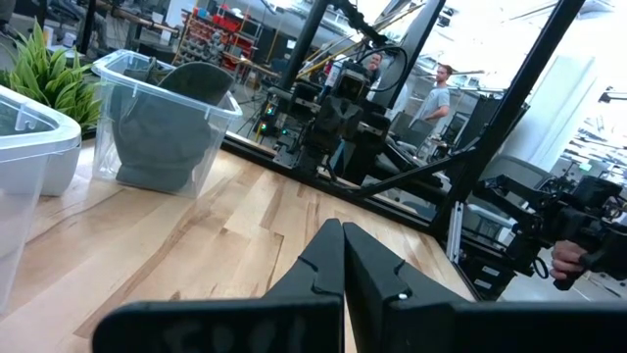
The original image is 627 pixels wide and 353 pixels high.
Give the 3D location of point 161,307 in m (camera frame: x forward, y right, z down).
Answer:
(0.035, -0.017, 0.014)

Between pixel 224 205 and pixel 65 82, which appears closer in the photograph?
pixel 65 82

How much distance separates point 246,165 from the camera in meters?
0.715

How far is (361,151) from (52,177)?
2.844 feet

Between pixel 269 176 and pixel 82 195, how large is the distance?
0.377m

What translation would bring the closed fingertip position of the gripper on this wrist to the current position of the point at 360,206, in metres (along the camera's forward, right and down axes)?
(0.671, 0.097, 0.047)

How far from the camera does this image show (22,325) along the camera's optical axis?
225 millimetres

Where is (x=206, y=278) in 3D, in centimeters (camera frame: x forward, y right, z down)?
(34.2, -11.9, 10.8)

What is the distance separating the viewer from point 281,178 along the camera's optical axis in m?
0.729

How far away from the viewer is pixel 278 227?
51.6 centimetres

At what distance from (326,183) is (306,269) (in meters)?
0.711

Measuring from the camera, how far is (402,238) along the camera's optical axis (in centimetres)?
70.0

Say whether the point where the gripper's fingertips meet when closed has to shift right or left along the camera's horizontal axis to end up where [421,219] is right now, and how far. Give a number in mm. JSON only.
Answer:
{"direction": "right", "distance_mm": 264}

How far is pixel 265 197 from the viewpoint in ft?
1.977

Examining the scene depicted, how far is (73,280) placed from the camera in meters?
0.272

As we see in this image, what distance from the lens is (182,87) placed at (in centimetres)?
44.4

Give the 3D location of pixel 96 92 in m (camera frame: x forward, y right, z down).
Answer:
(0.377, -0.264, -0.104)

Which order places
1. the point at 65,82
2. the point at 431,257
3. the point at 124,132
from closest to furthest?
the point at 65,82 → the point at 124,132 → the point at 431,257

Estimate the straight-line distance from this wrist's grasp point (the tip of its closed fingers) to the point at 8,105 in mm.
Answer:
256

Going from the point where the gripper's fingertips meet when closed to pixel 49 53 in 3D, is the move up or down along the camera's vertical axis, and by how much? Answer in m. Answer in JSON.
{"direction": "up", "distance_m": 0.150}

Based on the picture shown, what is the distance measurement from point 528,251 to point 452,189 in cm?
26.6

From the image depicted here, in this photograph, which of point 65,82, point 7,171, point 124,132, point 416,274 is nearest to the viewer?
point 416,274

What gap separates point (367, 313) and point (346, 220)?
1.965 feet

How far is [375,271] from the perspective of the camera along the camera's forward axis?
0.232 feet

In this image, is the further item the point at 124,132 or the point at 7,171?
the point at 124,132

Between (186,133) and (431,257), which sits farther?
(431,257)

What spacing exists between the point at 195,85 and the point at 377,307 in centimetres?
46.3
